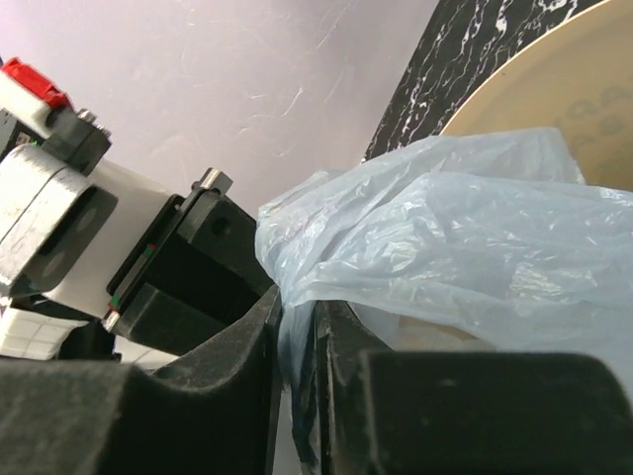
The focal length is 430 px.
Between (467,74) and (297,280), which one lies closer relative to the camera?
(297,280)

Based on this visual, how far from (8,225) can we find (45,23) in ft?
2.02

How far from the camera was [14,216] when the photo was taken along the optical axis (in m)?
0.13

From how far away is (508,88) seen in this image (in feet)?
0.76

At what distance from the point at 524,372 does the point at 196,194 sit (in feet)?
0.55

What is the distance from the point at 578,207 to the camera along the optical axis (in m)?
0.15

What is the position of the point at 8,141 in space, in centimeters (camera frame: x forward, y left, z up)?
(17.7, 12.7, 4.0)

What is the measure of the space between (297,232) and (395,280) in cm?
4.1

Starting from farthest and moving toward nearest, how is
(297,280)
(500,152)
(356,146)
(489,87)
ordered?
(356,146) > (489,87) > (500,152) > (297,280)

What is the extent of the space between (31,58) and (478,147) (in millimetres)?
670

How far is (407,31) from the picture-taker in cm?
76.1

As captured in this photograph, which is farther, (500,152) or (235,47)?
(235,47)

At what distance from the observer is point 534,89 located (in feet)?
0.76

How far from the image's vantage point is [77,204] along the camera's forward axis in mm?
138

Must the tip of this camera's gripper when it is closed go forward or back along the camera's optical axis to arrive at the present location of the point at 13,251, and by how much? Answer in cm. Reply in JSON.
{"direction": "back", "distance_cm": 2.2}

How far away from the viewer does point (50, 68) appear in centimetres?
61.6

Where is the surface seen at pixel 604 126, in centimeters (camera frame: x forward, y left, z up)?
(25.2, -17.2, 6.6)

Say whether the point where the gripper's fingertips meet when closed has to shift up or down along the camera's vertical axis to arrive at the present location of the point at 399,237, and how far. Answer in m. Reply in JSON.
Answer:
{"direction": "up", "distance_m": 0.019}

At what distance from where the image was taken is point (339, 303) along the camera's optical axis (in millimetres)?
122

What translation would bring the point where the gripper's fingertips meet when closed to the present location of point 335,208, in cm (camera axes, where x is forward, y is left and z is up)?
(0.6, -1.3, 3.0)

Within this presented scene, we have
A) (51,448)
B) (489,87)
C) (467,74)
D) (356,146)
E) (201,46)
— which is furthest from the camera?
(356,146)

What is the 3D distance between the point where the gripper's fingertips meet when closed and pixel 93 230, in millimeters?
81

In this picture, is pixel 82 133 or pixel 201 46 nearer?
pixel 82 133

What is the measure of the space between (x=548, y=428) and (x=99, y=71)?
2.438 feet

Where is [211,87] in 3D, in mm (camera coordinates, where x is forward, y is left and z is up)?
(703, 172, 245)

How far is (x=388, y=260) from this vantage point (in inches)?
5.31

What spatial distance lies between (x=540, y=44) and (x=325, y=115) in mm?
607
